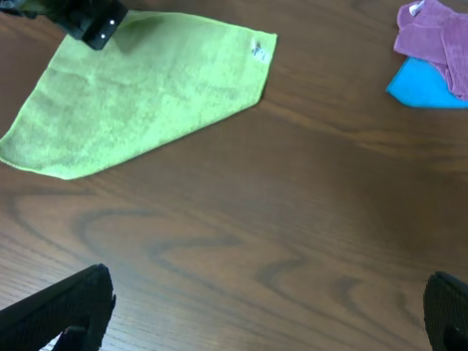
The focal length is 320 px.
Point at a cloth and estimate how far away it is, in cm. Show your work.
Location: (140, 90)
Edge pixels: (5, 134), (262, 32)
Span in the image = sqrt((262 - 5)^2 + (134 - 32)^2) = 277 px
True span: about 39.0 cm
Depth = focal length * true span / span in the image = 320 * 39.0 / 277 = 45.1 cm
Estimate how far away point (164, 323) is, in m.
0.370
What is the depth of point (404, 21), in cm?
53.1
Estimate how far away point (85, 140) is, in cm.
42.7
